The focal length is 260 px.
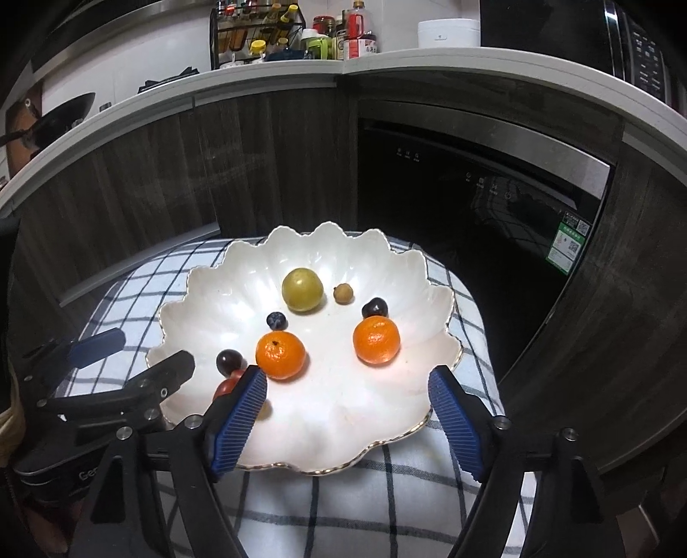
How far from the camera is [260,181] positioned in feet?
2.04

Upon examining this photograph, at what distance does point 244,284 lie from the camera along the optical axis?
31.5cm

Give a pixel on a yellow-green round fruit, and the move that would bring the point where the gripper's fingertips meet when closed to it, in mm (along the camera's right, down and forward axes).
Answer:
(302, 289), offset (-50, -44, 156)

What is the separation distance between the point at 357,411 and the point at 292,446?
6.3 centimetres

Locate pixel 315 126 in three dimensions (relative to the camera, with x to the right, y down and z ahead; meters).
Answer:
(-0.083, -0.448, 0.594)

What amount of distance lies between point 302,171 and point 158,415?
704 millimetres

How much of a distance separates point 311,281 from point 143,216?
54.6cm

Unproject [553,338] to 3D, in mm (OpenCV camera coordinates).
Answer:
(348, 72, 341)

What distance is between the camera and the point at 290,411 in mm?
217

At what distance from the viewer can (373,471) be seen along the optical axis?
179mm

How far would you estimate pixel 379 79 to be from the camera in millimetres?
458

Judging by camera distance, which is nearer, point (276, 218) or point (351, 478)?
point (351, 478)

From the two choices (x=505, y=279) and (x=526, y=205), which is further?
(x=505, y=279)

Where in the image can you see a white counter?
[387,60]

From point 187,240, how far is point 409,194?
572 millimetres

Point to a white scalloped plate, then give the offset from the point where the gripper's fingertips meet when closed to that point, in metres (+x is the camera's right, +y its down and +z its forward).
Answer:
(215,301), offset (-0.158, -0.030, 0.160)

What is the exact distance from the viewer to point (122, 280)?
367 millimetres

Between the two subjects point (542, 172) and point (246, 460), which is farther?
point (542, 172)

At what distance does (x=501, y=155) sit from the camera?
319 millimetres

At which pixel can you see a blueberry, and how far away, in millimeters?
(276,321), 281 millimeters

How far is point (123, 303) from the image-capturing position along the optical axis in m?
0.32
